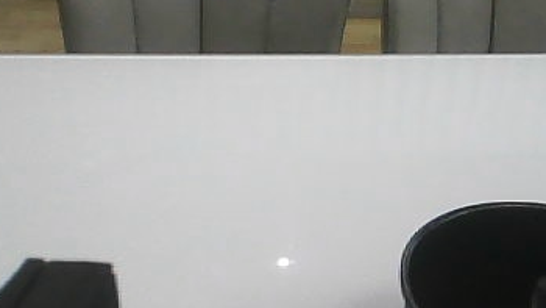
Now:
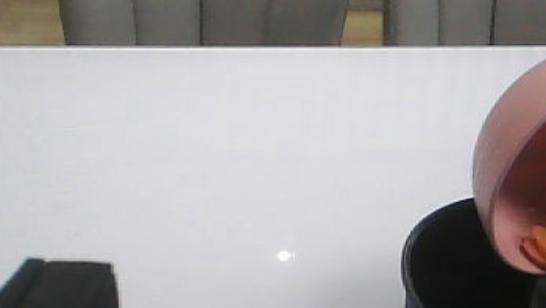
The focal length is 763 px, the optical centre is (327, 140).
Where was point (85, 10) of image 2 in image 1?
[85, 18]
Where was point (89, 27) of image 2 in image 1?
[89, 35]
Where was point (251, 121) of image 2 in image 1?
[251, 129]
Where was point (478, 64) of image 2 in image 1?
[477, 72]
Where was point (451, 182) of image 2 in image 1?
[450, 190]
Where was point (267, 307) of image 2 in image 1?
out of view
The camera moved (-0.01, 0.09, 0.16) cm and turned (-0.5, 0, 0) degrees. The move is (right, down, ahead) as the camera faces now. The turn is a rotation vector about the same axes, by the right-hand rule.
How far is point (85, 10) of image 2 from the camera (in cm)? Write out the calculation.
Same point in image 1: (85, 18)
Lens distortion: small
Corrected for the turn = (85, 18) rotated by (0.5, 0, 0) degrees = (85, 11)
Shift in y = 11 − 10 = 1 px, too small to triangulate
Estimated depth ≈ 116.4 cm
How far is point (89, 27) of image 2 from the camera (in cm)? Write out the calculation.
Same point in image 1: (89, 35)
Lens distortion: small
Corrected for the turn = (89, 35) rotated by (0.5, 0, 0) degrees = (89, 28)
Shift in y = 28 − 27 = 1 px, too small to triangulate
Estimated depth ≈ 118.0 cm
